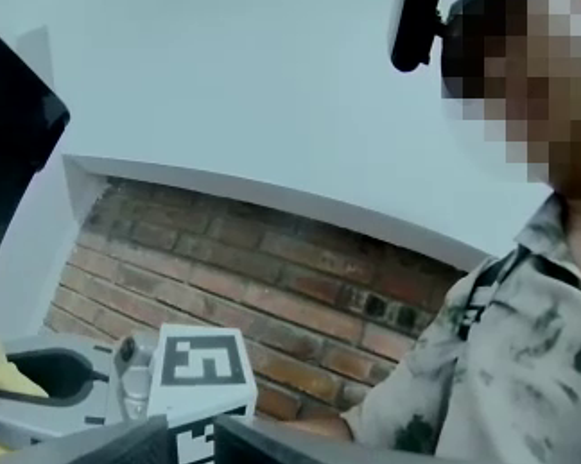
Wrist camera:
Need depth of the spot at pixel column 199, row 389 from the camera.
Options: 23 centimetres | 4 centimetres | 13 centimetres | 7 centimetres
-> 13 centimetres
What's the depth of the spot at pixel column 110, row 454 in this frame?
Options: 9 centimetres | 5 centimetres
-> 5 centimetres
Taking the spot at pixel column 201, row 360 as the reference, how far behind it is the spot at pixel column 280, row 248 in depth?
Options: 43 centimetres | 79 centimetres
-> 43 centimetres
